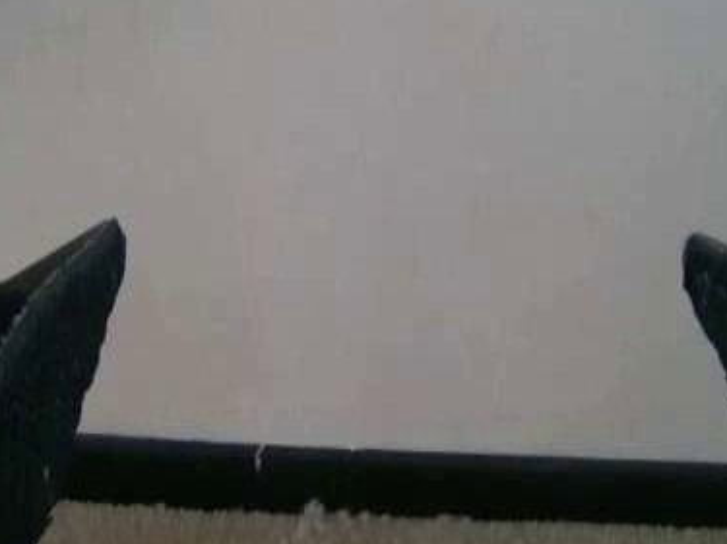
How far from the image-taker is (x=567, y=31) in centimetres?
40.0

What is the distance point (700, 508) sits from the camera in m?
0.567

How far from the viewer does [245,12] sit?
38.1cm

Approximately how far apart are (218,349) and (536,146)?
25.7cm

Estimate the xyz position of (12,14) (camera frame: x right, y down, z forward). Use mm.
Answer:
(-219, -120, 372)

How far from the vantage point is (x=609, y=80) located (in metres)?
0.414

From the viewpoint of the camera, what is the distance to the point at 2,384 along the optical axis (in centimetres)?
7.2

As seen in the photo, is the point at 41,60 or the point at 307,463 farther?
the point at 307,463

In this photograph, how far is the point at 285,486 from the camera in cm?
53.0

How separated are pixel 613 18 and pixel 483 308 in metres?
0.176

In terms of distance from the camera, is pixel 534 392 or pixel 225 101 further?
pixel 534 392

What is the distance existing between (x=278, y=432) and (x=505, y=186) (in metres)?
0.233

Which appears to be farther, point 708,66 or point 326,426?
point 326,426

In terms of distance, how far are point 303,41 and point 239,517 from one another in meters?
0.306

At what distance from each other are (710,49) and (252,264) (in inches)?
12.72

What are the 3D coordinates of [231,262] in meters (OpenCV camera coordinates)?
(-0.096, -0.006, 0.451)

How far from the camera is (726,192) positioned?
0.452 metres

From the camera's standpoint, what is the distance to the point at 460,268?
46.4cm

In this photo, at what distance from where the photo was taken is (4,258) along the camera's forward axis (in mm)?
438

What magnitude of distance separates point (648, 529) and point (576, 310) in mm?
191

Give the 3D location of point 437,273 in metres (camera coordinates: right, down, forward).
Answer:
(0.053, 0.001, 0.465)
